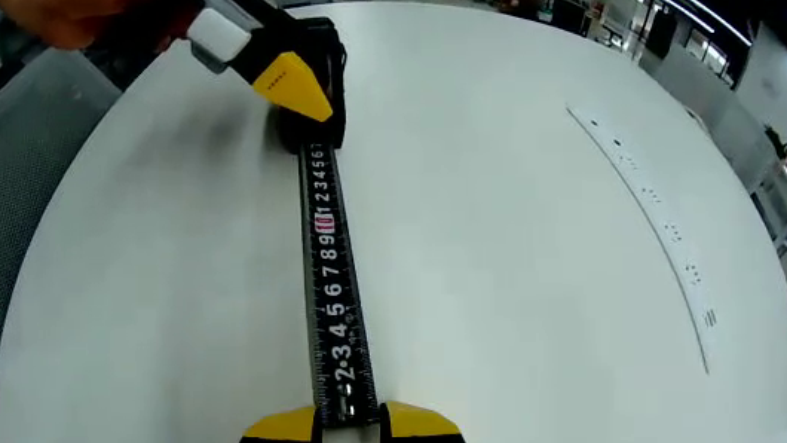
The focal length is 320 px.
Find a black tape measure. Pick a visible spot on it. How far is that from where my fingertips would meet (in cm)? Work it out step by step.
Where the fingertips would meet: pixel (363, 400), depth ≈ 12.5 cm
Black tape measure: pixel (343, 387), depth ≈ 11.4 cm
Forward = object depth - fingertip depth = 11.4 - 12.5 = -1.1 cm
Right of the fingertips ≈ -0.8 cm
Down from the fingertips ≈ -1.1 cm
Straight-line distance = √(forward² + right² + down²) = √((-1.1)² + (-0.8)² + (-1.1)²) = 1.7 cm
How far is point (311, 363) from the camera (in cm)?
13.3
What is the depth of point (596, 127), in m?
0.250
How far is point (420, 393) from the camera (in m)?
0.131
